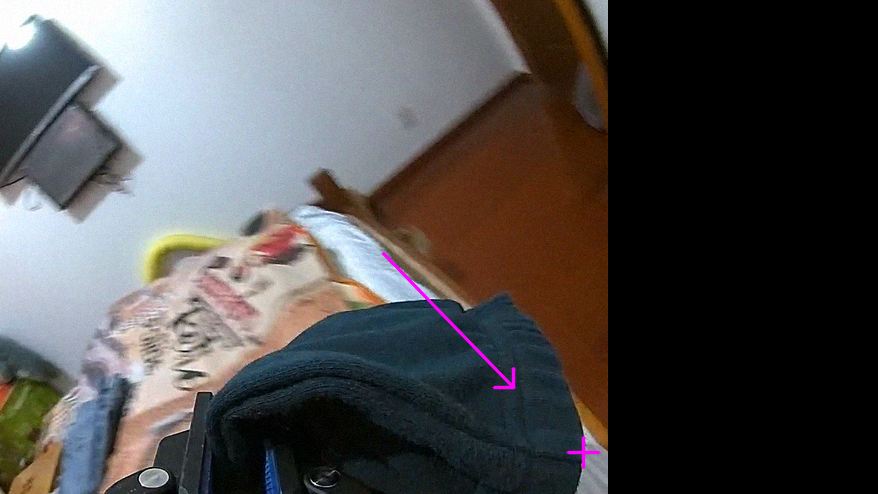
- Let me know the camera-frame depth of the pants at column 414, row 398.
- 0.09 meters
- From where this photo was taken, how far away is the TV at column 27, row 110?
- 1.19 meters
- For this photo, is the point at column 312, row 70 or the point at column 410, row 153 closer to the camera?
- The point at column 312, row 70
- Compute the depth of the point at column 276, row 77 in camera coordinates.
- 1.51 meters
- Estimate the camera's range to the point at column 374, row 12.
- 1.51 meters
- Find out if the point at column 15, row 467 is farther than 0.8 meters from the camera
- Yes
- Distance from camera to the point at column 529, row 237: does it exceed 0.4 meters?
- Yes
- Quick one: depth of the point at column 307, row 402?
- 0.09 meters
